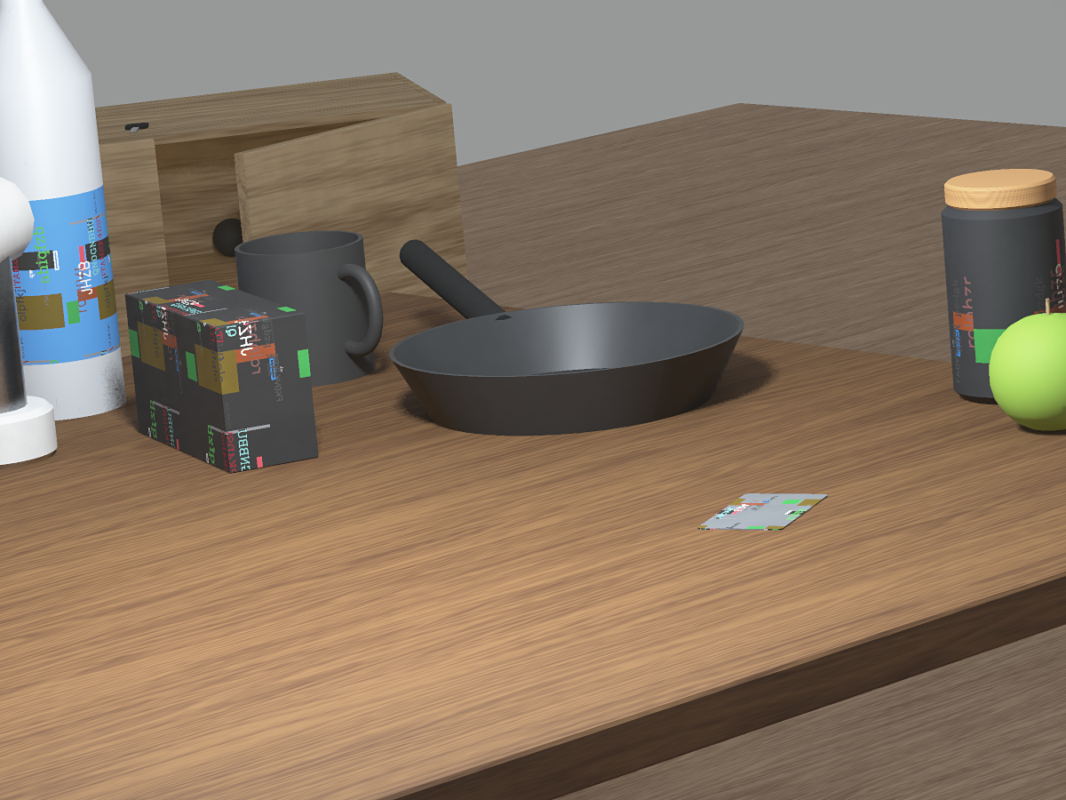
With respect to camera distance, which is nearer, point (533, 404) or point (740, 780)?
point (533, 404)

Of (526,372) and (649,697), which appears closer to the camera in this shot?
(649,697)

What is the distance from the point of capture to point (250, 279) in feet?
11.060

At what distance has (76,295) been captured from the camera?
332.0 centimetres

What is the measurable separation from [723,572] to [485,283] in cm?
522.1

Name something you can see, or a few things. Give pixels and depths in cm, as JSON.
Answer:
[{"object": "mug", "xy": [322, 293], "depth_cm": 336.0}, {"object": "box", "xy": [222, 375], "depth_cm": 310.2}]

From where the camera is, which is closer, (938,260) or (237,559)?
(237,559)

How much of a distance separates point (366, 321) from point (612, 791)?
5.578ft

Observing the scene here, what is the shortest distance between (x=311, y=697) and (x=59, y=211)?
2.720 ft

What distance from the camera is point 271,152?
486.5 centimetres

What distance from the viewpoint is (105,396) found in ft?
10.973

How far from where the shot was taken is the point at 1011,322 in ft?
10.163

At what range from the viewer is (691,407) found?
318.2 cm

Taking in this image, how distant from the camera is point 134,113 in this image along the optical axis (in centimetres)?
519.1

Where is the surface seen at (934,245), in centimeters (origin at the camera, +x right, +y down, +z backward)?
(66.2, -25.5, -793.0)

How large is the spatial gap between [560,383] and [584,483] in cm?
13.4

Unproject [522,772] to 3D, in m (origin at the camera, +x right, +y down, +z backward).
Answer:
(-0.005, 0.188, -2.419)

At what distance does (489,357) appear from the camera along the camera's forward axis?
3.319 metres
